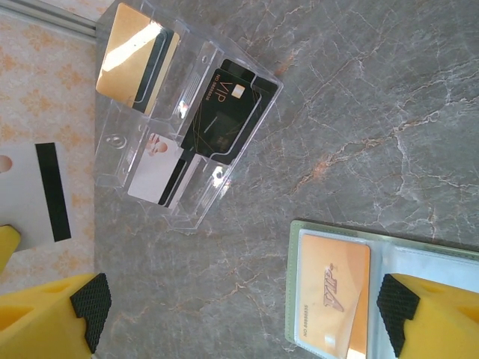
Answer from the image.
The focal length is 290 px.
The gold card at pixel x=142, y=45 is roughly 0.055m across.
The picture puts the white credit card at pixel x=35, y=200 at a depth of 0.224m.
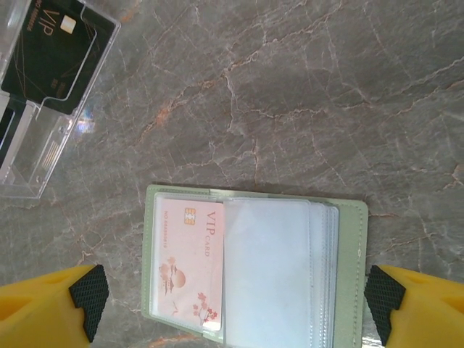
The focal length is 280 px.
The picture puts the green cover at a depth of 0.159m.
